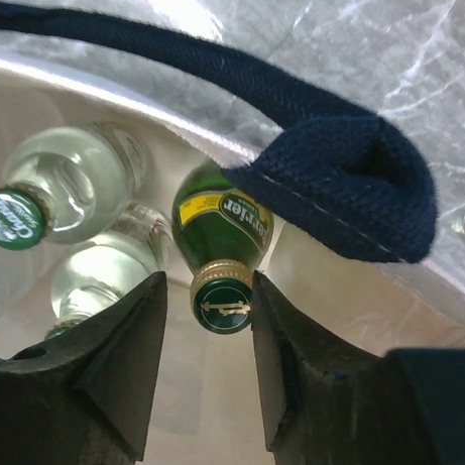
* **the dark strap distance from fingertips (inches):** 3.4
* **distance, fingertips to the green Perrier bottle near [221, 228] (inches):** 2.2
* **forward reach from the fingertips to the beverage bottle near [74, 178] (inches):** 2.6
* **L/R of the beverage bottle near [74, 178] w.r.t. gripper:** left
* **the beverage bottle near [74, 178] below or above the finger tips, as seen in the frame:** above
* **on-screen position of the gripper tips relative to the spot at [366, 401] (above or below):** above
